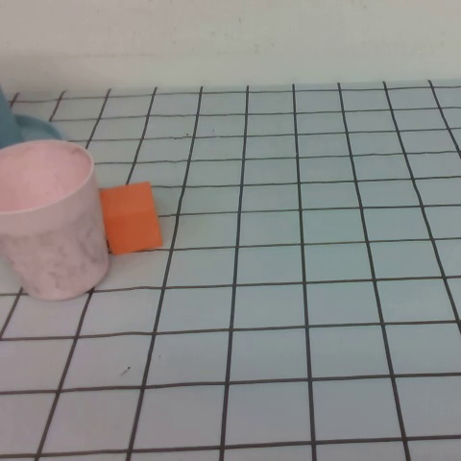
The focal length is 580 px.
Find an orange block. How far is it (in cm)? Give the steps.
Position in the image: (129, 206)
Edge pixels: (124, 186), (137, 251)
Size in pixels = sqrt((137 - 124)^2 + (251 - 186)^2) = 66 px
Physical size ≈ 4.8 cm
Depth = focal length * physical size / size in pixels = 580 * 4.8 / 66 = 42.2 cm
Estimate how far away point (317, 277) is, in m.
0.407
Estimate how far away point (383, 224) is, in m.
0.450
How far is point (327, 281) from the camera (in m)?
0.404
